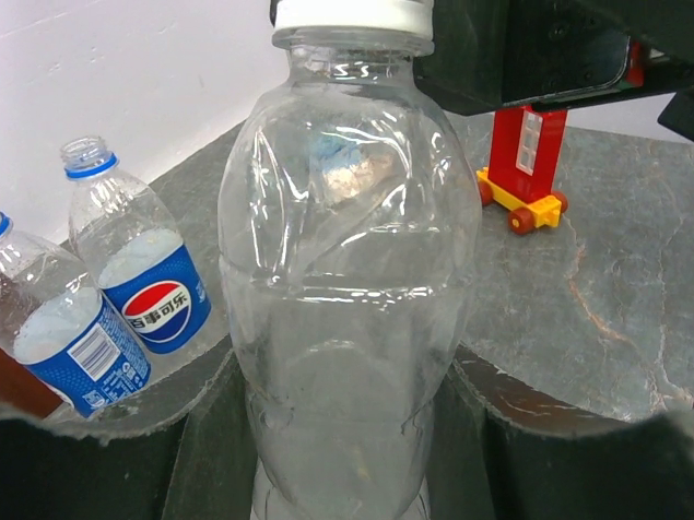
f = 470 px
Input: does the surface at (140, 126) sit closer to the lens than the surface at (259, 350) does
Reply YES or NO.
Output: NO.
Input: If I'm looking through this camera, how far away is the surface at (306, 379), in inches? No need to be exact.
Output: 3 inches.
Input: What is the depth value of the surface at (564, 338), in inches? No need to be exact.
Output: 16 inches.
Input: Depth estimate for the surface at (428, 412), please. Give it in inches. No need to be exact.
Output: 4 inches.
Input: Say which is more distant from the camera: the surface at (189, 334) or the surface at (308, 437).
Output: The surface at (189, 334).
